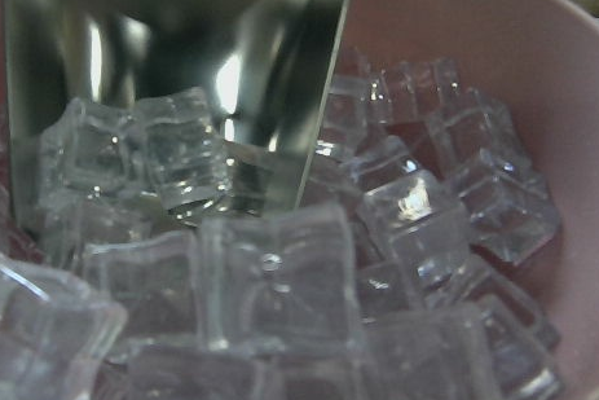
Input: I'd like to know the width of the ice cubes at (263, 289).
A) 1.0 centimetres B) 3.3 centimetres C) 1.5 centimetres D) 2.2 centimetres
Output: B)
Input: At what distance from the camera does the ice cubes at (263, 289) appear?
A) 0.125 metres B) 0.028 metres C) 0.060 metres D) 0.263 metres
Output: A)
